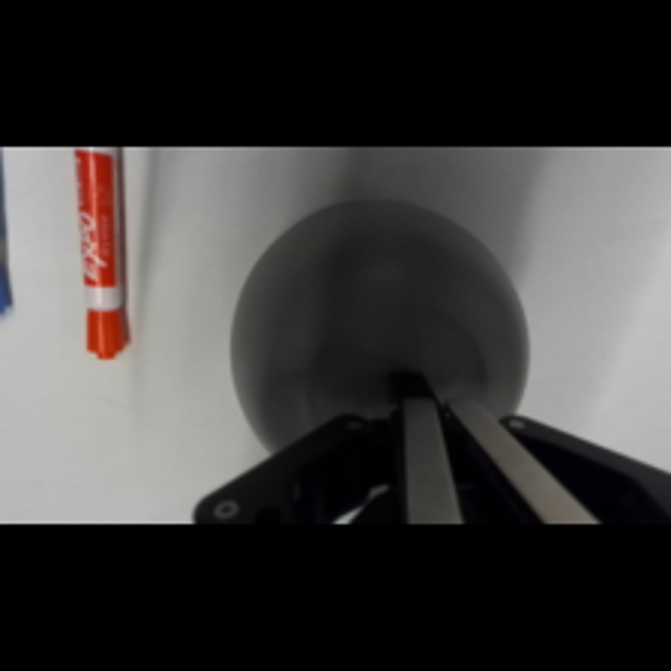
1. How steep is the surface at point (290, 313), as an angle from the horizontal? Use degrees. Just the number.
43
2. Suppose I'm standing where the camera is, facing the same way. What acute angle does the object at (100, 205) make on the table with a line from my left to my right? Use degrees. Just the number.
84
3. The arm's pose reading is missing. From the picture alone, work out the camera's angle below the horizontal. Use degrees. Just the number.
75
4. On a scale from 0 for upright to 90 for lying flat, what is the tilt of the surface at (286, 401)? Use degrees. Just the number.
57
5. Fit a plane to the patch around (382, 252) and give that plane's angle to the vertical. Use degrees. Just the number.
48
